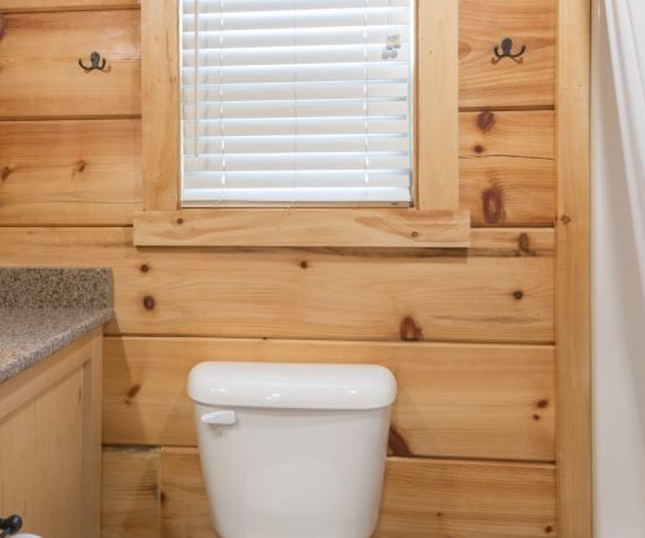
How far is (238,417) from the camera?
130 cm

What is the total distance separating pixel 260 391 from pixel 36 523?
463 mm

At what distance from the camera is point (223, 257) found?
1452mm

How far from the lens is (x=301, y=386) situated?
4.24 feet

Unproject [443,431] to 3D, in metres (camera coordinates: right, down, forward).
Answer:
(0.26, 0.35, 1.50)

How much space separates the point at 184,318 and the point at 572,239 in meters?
0.87

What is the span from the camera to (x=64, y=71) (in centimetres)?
142

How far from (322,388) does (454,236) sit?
44cm

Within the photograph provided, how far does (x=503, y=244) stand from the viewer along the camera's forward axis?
1.46 m

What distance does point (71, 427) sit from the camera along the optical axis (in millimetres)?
1299

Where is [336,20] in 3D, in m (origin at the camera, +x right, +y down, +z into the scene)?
(0.03, -0.55, 1.40)

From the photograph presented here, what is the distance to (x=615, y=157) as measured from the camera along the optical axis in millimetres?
1430

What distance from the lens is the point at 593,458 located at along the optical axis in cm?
148

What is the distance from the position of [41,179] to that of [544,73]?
1.16m

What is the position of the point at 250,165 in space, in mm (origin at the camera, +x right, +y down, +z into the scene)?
(-167, -238, 1442)

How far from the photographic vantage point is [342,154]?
1.44 metres

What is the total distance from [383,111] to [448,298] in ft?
1.43

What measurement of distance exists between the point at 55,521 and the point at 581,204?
4.09 feet
